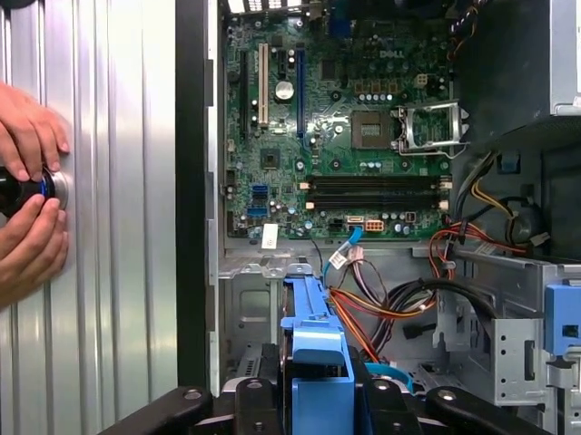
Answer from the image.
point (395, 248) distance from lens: 39.9 cm
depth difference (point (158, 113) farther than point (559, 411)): 16.3 cm
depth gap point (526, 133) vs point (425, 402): 19.3 cm
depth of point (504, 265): 28.8 cm
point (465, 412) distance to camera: 9.8 cm
